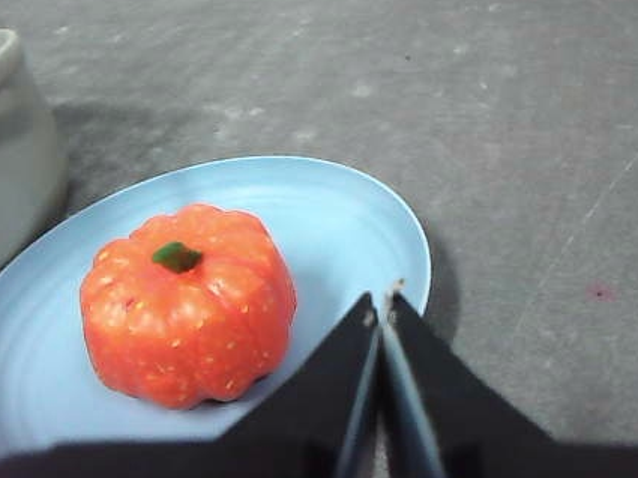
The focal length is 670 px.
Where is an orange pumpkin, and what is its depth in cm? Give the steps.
Location: (186, 301)
Endpoints: (86, 344), (289, 276)
Size in pixels = √((289 - 86)² + (344 - 276)²) = 214 px
True size ≈ 7.6 cm
Distance = focal length × true size / size in pixels = 670 × 7.6 / 214 = 23.8 cm
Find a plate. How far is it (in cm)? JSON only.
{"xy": [24, 391], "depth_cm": 27.7}
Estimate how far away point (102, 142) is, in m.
0.463
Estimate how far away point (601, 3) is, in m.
0.535
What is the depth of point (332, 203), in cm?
34.6
